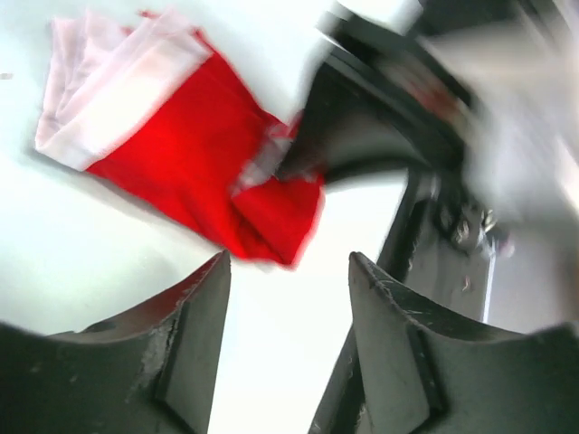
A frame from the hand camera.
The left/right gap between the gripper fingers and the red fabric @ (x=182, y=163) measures 2 inches to the left.
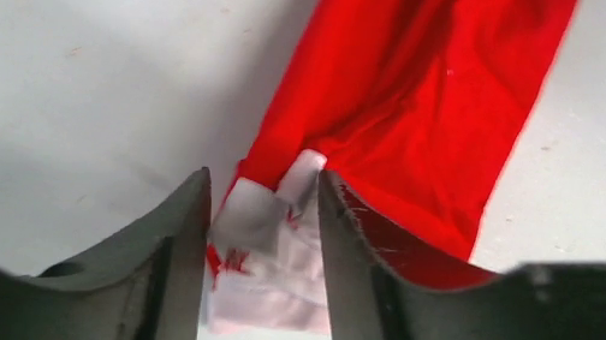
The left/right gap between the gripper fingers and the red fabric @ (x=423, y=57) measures 2 inches to the right.
